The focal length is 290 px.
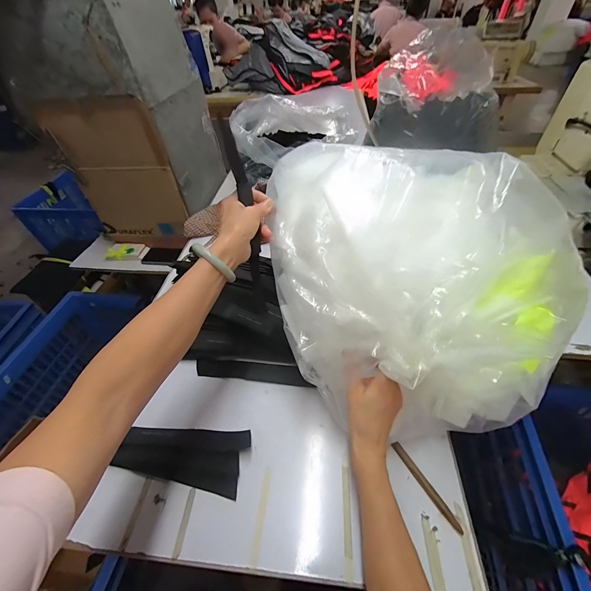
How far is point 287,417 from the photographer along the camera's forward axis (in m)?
0.482

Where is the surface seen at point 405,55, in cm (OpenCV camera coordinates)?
(30.6, -66.8, 80.0)

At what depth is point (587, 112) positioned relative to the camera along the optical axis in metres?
0.775

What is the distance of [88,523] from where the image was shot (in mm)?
389

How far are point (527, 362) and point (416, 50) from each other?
0.864 meters

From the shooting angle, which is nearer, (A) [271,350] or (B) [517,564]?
(A) [271,350]

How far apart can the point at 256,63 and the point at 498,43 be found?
1465 millimetres

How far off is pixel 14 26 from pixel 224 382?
831 mm

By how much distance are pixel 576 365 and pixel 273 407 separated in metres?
1.340

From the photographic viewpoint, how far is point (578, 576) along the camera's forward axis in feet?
1.736

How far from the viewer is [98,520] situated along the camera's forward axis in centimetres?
39.2

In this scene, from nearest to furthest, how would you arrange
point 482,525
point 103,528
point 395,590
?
point 395,590
point 103,528
point 482,525

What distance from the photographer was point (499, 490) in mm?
852

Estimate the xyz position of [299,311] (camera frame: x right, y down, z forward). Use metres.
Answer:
(0.006, 0.024, 0.428)

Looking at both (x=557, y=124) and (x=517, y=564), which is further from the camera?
(x=557, y=124)

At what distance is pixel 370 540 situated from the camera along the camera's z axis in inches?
12.14

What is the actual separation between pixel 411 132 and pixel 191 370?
818 millimetres

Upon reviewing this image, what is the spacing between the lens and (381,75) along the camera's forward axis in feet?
2.823

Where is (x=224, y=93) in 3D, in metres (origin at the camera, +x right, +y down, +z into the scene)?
(-0.514, -1.453, 2.064)

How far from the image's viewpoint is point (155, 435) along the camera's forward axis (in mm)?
467

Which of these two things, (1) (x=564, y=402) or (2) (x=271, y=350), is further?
(1) (x=564, y=402)

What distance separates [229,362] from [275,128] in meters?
0.918

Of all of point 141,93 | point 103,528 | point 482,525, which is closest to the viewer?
point 103,528
